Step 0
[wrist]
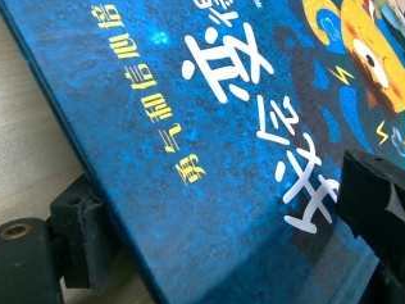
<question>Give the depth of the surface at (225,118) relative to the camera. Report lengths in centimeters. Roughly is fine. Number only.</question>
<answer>9</answer>
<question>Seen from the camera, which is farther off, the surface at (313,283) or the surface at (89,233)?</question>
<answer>surface at (313,283)</answer>
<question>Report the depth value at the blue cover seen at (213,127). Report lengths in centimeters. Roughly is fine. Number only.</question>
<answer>8</answer>
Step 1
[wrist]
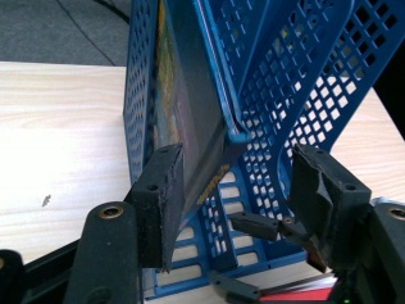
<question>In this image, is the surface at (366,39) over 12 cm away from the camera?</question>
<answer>yes</answer>
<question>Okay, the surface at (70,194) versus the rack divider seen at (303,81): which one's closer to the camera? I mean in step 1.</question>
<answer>rack divider seen at (303,81)</answer>
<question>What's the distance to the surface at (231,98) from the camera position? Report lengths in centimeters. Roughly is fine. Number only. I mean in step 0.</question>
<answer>9</answer>
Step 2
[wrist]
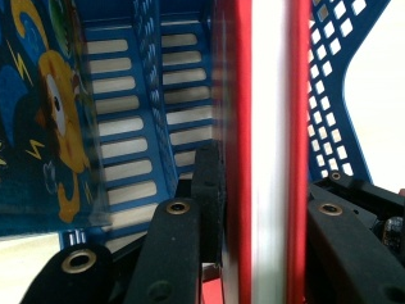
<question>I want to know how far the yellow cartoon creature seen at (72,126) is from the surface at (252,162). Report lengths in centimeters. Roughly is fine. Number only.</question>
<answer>17</answer>
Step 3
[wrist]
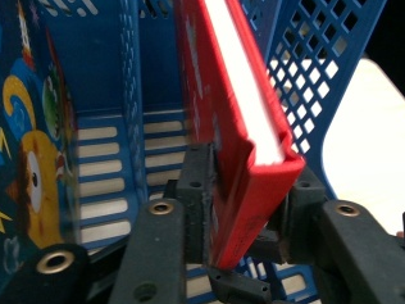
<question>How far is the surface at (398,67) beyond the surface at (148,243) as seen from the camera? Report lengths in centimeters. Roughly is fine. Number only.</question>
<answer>105</answer>
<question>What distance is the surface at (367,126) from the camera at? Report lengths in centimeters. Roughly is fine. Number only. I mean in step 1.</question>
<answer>57</answer>
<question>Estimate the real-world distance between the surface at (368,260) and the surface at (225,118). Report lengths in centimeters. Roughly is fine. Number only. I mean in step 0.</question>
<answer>7</answer>
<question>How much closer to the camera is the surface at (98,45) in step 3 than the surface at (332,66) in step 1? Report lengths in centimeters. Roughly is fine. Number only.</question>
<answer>8</answer>
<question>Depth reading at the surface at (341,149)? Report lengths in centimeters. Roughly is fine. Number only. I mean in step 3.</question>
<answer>40</answer>
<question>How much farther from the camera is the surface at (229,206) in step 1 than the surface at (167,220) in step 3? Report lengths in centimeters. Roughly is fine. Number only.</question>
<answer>33</answer>
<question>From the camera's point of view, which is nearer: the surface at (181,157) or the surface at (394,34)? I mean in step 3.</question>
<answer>surface at (181,157)</answer>
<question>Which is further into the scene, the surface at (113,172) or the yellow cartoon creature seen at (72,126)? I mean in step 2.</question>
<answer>surface at (113,172)</answer>
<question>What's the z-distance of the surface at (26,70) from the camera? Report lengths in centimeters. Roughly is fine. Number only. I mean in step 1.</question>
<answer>42</answer>
